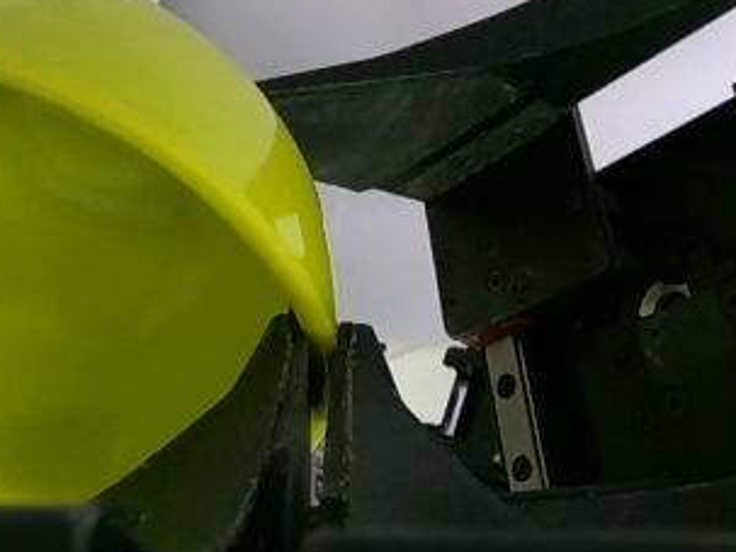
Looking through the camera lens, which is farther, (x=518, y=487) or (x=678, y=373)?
(x=518, y=487)

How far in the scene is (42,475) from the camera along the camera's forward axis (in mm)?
189

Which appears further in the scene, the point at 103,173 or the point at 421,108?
the point at 421,108

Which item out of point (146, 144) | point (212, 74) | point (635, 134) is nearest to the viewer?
point (146, 144)

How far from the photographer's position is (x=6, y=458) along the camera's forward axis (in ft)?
0.62

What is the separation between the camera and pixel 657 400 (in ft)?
0.64

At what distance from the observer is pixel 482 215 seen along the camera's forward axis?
0.24m

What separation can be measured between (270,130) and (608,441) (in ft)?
0.38

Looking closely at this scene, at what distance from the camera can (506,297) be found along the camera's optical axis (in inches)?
9.02

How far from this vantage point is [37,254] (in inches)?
7.71

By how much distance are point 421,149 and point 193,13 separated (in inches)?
26.52

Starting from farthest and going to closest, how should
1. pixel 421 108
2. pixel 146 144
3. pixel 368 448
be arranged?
pixel 421 108 → pixel 146 144 → pixel 368 448

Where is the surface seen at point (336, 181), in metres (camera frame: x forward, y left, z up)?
(0.235, 0.008, 0.024)

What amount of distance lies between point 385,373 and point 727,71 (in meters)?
0.70

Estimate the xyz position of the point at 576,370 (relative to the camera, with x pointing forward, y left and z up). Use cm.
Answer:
(22.7, -5.0, -2.2)

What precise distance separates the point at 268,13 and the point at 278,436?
772 millimetres

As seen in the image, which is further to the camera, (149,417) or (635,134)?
(635,134)

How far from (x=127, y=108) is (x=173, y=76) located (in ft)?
0.05

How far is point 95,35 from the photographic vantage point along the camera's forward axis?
12.4cm

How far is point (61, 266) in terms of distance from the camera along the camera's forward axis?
19.7 centimetres

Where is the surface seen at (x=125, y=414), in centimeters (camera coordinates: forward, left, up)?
(19.4, 4.9, -2.8)

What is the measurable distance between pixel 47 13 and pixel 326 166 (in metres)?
0.11

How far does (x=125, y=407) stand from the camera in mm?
195
